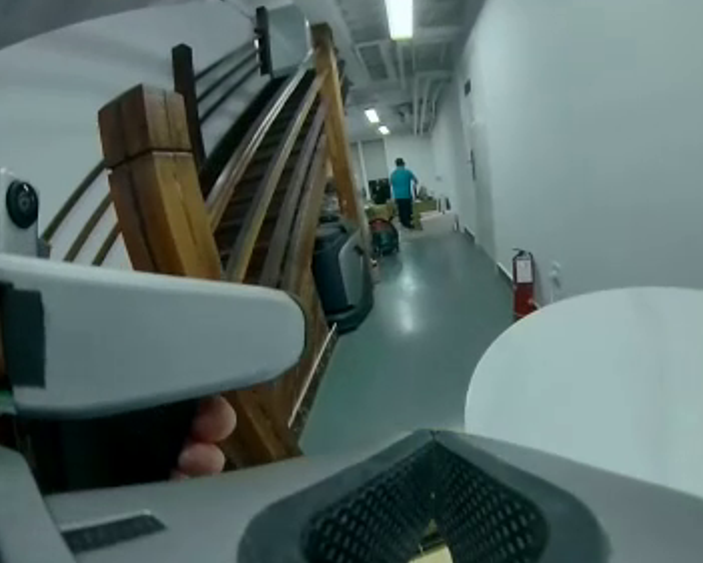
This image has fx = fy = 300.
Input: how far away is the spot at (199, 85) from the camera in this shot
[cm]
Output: About 293.2 cm
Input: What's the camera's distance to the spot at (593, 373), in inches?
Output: About 9.9 in
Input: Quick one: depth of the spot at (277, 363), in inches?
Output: About 3.4 in
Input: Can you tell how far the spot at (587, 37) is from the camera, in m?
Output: About 0.660 m
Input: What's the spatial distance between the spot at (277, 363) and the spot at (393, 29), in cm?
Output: About 302.9 cm
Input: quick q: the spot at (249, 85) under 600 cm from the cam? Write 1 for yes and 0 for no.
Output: 1
